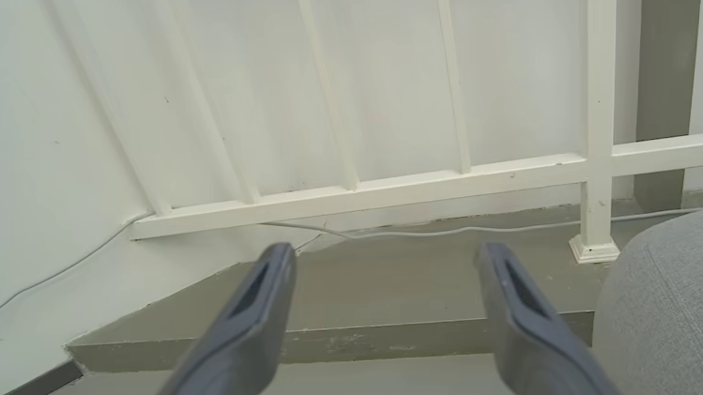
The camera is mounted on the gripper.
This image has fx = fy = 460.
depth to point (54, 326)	88.8cm
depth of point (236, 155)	81.7cm
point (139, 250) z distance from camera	94.2cm
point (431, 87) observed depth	95.0cm
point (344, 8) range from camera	91.5cm
